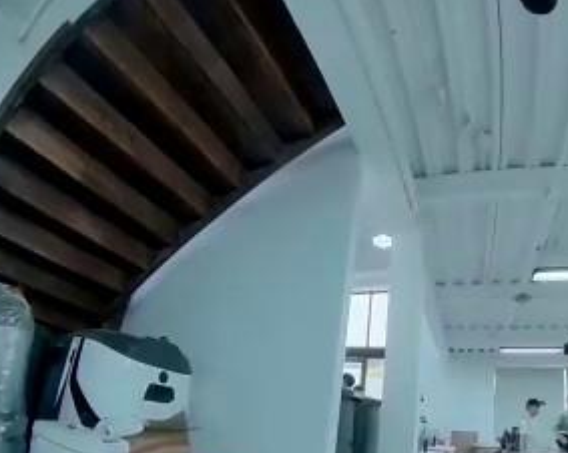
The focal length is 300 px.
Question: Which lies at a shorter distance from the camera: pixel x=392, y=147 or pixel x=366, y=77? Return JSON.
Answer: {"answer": "pixel x=366, y=77"}

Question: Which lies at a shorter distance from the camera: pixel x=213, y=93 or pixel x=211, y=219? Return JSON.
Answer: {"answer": "pixel x=213, y=93"}

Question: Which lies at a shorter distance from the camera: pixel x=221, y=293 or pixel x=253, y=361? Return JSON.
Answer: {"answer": "pixel x=253, y=361"}

